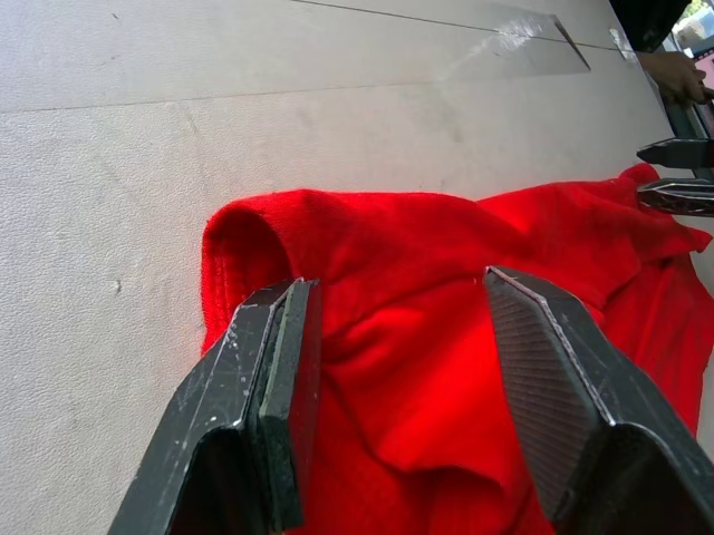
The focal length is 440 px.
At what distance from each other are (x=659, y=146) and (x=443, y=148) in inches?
10.07

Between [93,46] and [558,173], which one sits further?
[558,173]

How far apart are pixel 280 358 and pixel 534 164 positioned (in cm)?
23.6

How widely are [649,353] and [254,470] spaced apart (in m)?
0.277

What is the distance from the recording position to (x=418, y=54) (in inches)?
8.68

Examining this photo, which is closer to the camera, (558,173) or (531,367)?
(531,367)

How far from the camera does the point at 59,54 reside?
4.40 inches

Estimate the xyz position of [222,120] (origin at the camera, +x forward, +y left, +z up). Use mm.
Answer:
(136, 41, 44)

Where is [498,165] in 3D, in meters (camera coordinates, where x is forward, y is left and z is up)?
(0.231, -0.075, 0.052)

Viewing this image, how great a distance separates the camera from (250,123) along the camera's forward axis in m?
0.141

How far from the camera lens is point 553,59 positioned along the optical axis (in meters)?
0.351

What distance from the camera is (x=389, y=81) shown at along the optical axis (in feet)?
0.643

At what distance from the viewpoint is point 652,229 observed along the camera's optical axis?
0.287 meters

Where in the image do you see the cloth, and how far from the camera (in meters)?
(402, 279), 0.124 meters

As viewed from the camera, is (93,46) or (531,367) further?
(93,46)

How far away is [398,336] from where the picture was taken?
11.7 cm

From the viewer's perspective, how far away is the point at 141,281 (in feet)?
0.336

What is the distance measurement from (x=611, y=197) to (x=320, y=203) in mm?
232
